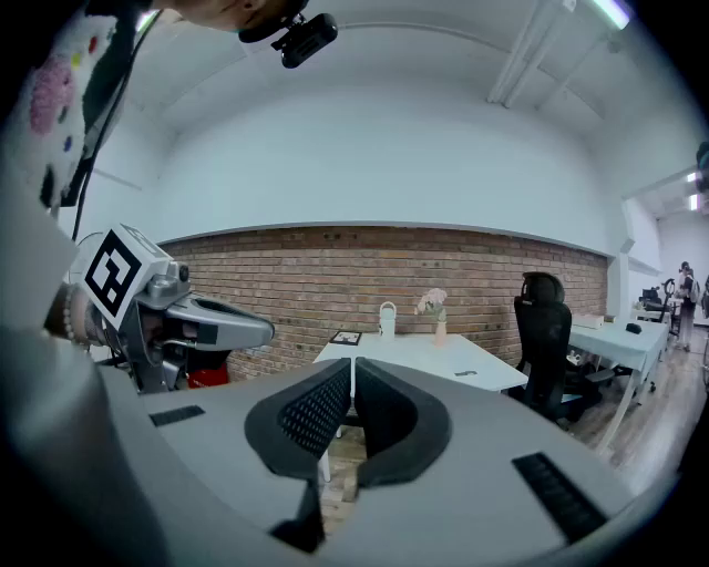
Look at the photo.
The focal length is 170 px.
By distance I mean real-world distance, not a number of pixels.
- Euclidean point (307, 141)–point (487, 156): 131.7 cm
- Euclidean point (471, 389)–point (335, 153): 126.6 cm
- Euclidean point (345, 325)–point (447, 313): 66.4 cm
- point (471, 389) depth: 5.7 cm
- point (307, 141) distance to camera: 97.2 cm
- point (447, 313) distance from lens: 98.4 cm
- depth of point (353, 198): 93.4 cm
